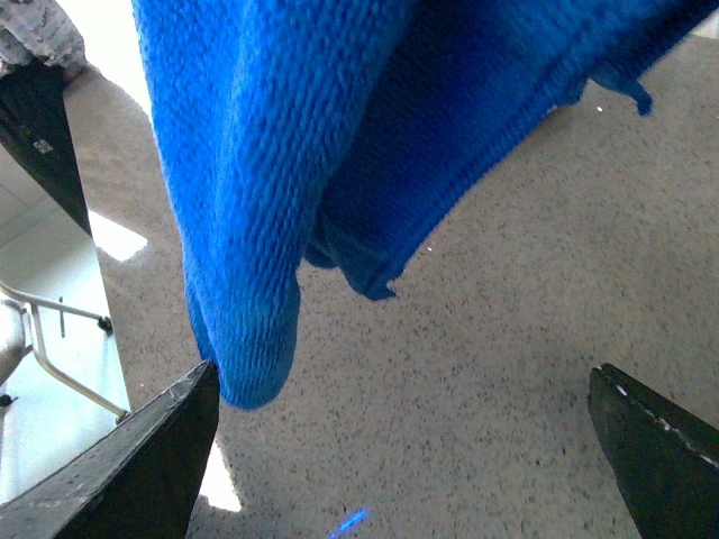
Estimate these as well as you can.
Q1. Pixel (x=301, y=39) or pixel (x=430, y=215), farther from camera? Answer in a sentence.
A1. Ranking pixel (x=301, y=39) and pixel (x=430, y=215) by depth, the farther comes out as pixel (x=430, y=215).

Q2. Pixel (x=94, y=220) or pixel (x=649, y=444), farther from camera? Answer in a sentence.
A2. Of pixel (x=94, y=220) and pixel (x=649, y=444), the one with the larger depth is pixel (x=94, y=220).

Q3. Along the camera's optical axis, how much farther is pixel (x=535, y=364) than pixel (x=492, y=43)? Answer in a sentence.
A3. The offset in depth of pixel (x=535, y=364) relative to pixel (x=492, y=43) is 9.5 inches.

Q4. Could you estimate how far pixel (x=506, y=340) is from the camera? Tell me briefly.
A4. The z-distance from the camera to pixel (x=506, y=340) is 13.4 inches.

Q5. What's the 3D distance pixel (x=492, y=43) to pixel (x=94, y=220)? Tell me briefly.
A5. Going straight from pixel (x=492, y=43) to pixel (x=94, y=220) covers 27.8 inches.

